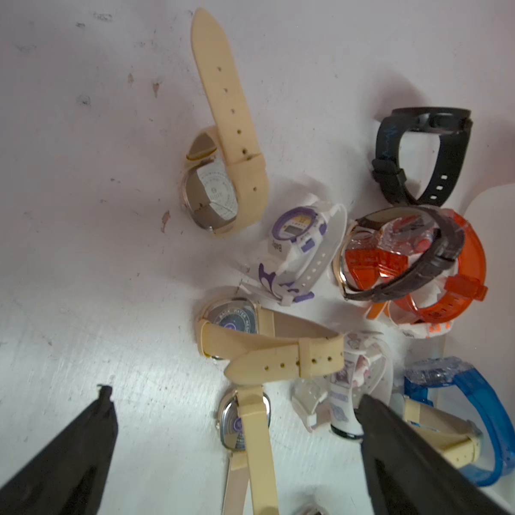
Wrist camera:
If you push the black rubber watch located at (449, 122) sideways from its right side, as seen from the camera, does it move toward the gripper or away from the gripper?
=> toward the gripper
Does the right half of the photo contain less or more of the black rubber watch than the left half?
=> more
